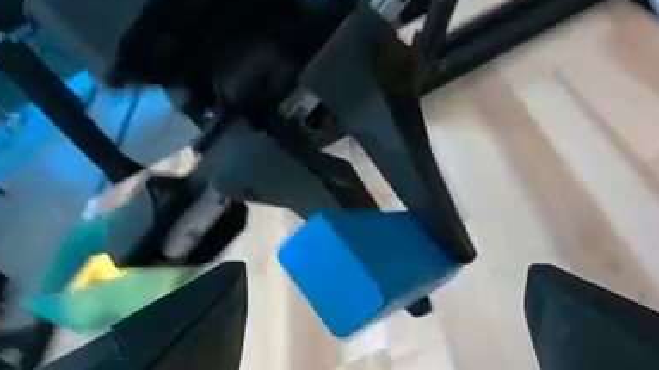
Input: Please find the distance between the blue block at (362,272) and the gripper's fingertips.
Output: 7 mm
